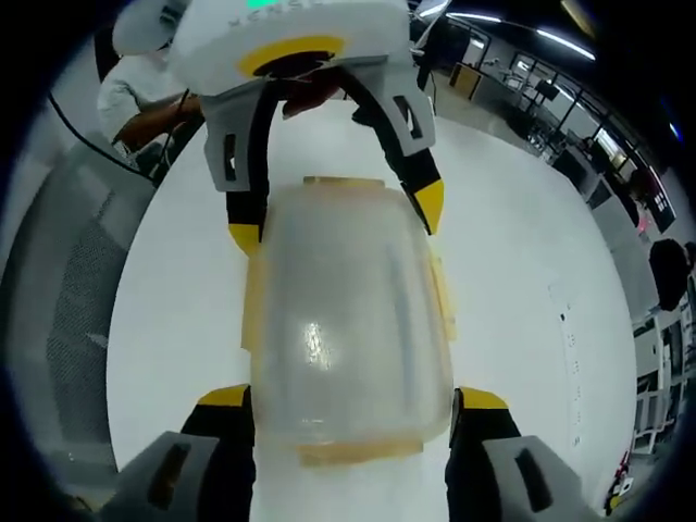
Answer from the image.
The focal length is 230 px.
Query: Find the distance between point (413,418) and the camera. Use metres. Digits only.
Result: 0.138
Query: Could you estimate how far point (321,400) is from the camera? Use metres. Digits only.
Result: 0.140
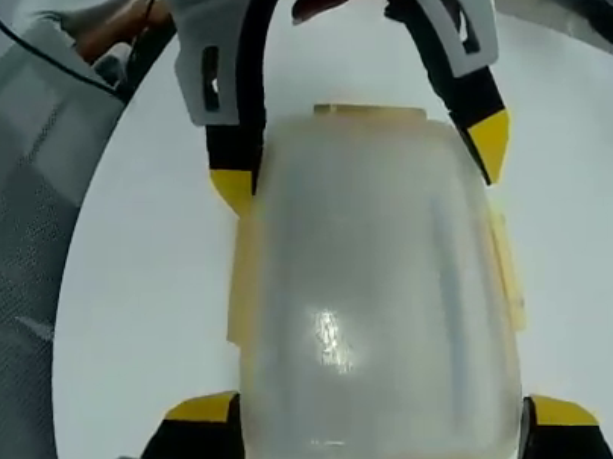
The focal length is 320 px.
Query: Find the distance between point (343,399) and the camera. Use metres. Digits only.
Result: 0.141
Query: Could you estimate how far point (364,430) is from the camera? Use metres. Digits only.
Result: 0.131
